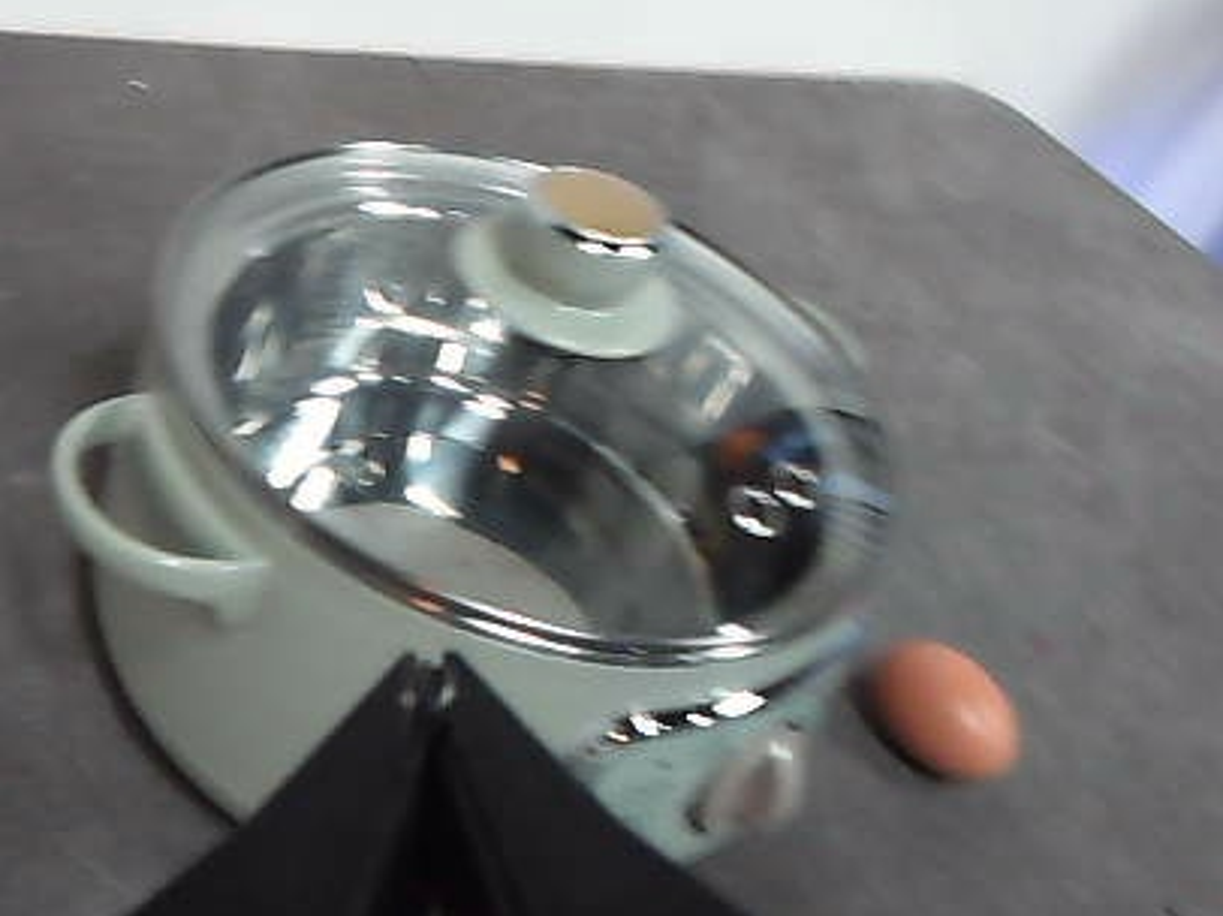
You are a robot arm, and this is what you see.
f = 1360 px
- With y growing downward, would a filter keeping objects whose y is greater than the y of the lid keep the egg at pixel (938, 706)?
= yes
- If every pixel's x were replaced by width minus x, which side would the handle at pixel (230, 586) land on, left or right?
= right
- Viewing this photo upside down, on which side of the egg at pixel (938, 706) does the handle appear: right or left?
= right
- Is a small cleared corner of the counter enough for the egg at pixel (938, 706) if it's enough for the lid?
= yes
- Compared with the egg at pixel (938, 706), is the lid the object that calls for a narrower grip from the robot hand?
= no
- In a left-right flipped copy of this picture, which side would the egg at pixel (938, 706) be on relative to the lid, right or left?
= left
